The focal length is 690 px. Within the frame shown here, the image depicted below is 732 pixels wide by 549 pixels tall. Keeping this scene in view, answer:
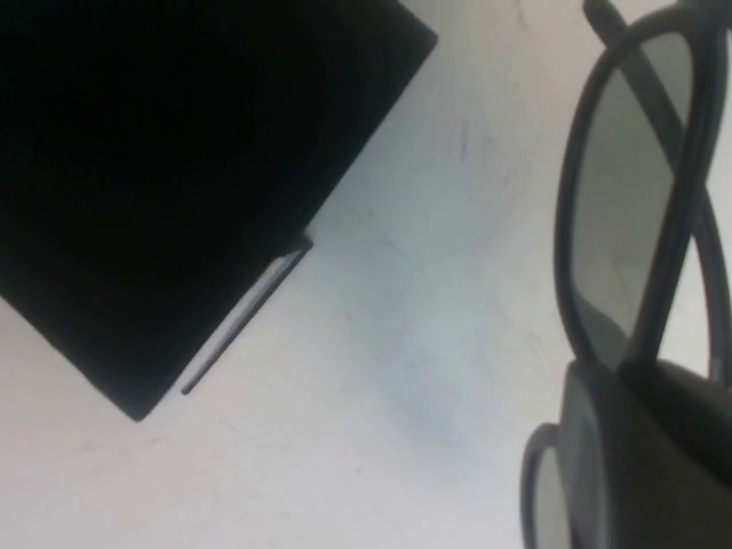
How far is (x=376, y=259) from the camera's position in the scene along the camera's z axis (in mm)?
213

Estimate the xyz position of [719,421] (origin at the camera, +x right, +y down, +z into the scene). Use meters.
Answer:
(0.047, 0.018, 0.090)

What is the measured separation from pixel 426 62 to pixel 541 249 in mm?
65

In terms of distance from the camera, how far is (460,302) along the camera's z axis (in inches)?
8.32

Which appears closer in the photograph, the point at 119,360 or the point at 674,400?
the point at 674,400

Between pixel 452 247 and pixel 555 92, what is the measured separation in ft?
0.173

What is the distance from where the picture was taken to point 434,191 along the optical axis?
207 mm

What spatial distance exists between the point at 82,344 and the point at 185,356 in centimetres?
3.2

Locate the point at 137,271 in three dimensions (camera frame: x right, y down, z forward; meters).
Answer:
(-0.060, -0.003, 0.191)

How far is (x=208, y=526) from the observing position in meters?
0.236

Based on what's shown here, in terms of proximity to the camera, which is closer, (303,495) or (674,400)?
(674,400)

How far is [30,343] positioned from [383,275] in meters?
0.123

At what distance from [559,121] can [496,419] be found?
0.092 metres

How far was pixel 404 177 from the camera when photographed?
0.679 ft

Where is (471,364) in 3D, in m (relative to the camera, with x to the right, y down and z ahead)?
(0.036, 0.026, 0.214)

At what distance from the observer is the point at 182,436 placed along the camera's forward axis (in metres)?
0.232

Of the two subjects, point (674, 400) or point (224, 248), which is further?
point (224, 248)

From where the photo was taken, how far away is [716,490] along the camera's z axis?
0.231 ft

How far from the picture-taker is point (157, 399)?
195mm

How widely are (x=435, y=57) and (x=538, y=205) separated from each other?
0.171 ft

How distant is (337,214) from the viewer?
0.696 ft
